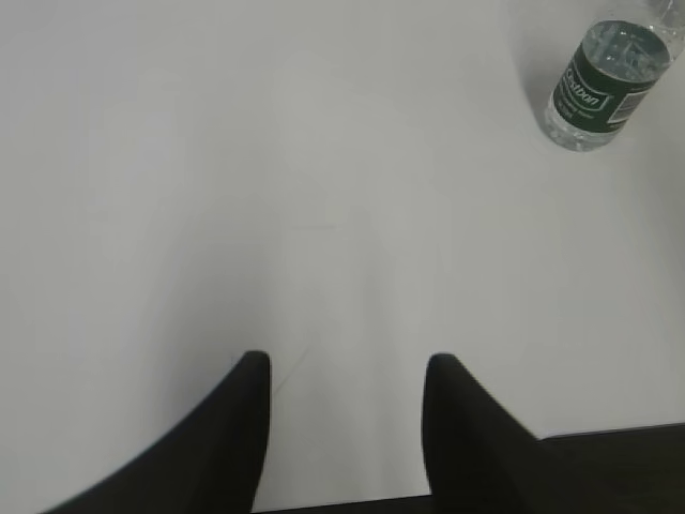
Prompt: I'm teleoperating. How do I nudge the gripper in its own frame to get to the bottle near (606, 74)?
Response: 181 millimetres right; 47 millimetres up; 291 millimetres forward

